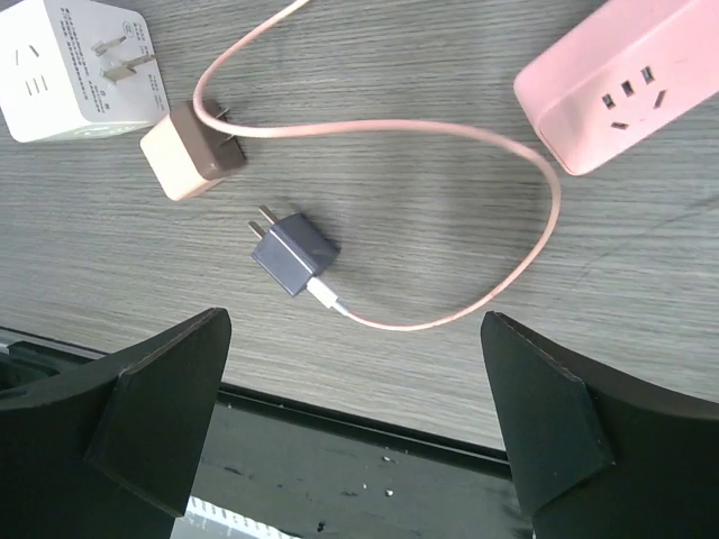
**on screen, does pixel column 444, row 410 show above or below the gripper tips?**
Below

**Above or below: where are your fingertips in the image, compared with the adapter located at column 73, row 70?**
Below

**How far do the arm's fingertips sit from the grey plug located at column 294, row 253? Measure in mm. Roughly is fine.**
Approximately 89 mm

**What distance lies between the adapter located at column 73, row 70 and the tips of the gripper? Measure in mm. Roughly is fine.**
Approximately 187 mm

